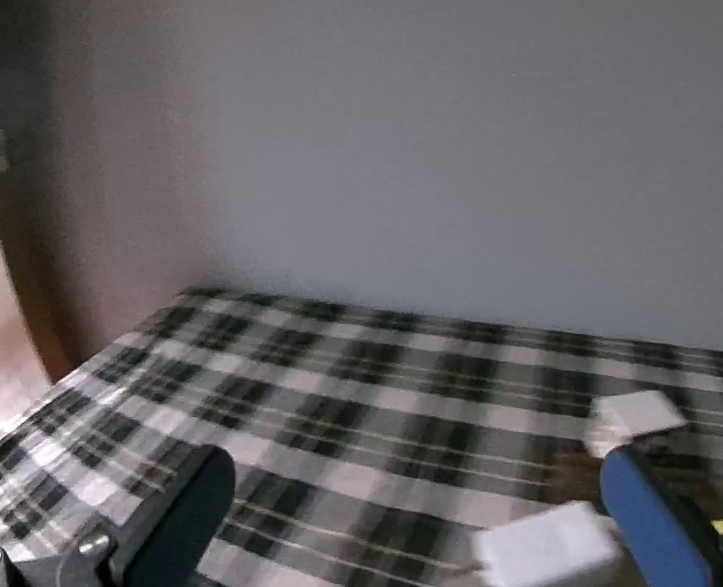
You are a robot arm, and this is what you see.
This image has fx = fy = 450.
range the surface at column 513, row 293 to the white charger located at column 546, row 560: 23.0 centimeters
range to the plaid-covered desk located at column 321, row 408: 26.5 centimeters
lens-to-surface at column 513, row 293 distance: 33.0 centimeters
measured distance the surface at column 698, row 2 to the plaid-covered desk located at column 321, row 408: 37.4 centimeters
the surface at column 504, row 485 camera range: 19.4 centimeters
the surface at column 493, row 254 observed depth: 32.6 centimeters
